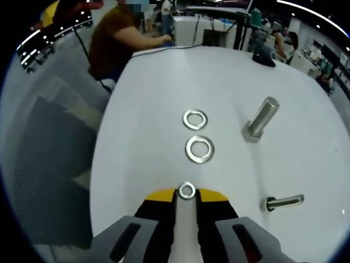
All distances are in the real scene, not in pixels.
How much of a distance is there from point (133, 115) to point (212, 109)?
0.127 metres

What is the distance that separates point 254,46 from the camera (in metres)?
1.292

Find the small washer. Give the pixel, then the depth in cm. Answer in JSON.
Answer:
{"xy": [186, 190], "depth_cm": 12.1}

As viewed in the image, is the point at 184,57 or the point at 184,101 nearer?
the point at 184,101

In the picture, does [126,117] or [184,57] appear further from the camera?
[184,57]

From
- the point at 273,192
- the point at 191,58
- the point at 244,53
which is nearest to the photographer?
the point at 273,192

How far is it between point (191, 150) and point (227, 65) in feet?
0.883

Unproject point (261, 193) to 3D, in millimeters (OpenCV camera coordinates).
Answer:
(104, 76, 106)

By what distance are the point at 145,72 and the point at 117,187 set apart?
0.247 m

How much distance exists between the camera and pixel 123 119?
184 millimetres

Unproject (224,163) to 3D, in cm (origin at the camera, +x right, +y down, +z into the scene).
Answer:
(5.9, 3.8, 13.4)

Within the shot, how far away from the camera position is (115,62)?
0.497 metres

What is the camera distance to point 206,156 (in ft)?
0.462

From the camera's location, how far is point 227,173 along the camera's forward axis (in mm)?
127

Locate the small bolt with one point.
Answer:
(284, 201)

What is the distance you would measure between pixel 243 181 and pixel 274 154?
7.0 cm

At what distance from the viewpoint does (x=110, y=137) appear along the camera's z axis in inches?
6.56

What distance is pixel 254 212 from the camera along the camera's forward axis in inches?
3.75

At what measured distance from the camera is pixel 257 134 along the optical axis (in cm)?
13.6
